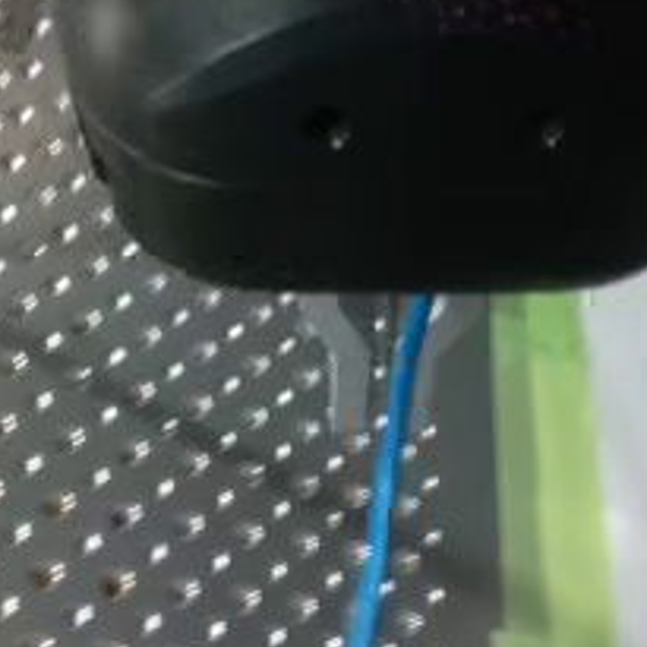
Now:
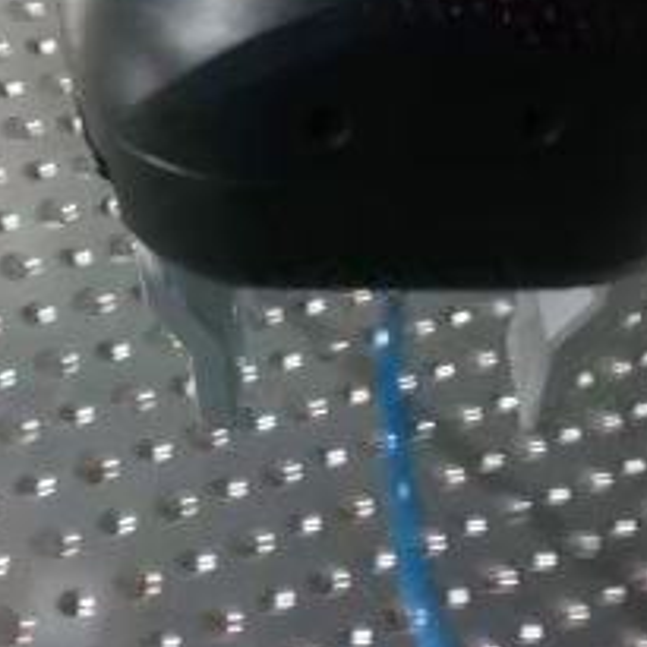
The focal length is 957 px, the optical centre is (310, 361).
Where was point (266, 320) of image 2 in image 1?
[12, 366]
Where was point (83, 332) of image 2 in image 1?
out of view
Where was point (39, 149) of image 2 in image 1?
out of view
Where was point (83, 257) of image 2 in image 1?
out of view
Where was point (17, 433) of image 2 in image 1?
out of view
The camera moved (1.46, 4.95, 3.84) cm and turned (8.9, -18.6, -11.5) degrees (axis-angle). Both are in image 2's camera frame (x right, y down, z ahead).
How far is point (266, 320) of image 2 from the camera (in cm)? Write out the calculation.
Match in image 1: (12, 366)
Lens distortion: small
Corrected for the turn = (12, 366) rotated by (-8.9, 18.6, 11.5) degrees = (319, 486)
Parallax in y = 486 - 320 = 166 px
Pixels from centre = 486 - 361 = 125 px
Depth = (focal length × move down - pixels from centre × move ahead) / parallax = (957 × 4.95 - 125 × 3.84) / 166 = (4737.15 - 480) / 166 = 4257.15 / 166 = 25.6 cm
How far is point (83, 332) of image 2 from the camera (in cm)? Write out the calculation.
Match in image 1: out of view, so can't triangulate
Estimated depth ≈ 23.9 cm
